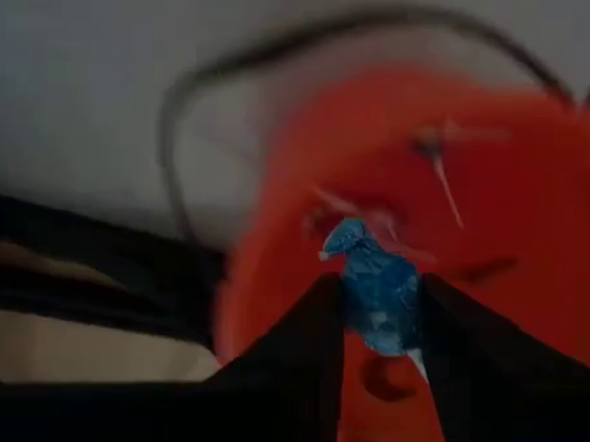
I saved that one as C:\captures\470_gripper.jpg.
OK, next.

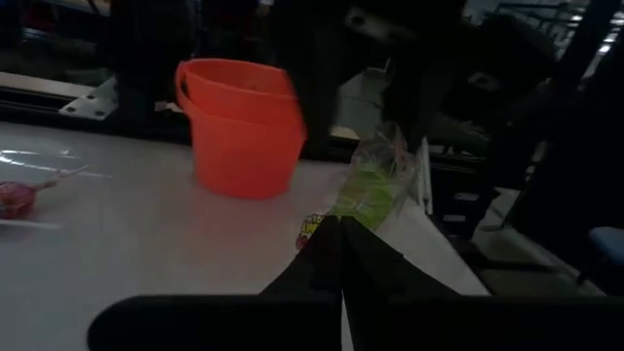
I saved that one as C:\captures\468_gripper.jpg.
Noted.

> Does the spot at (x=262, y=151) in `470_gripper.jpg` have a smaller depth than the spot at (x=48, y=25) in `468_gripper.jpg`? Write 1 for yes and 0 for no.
1
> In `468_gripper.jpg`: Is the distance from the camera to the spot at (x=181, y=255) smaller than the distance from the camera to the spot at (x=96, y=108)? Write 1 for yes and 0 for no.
1
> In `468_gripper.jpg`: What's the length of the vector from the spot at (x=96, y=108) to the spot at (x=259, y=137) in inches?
10.1
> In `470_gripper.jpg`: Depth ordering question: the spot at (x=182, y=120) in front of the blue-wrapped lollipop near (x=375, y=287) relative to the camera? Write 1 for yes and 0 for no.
0
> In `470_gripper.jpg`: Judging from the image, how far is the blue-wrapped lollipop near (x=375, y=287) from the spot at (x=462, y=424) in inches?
1.4
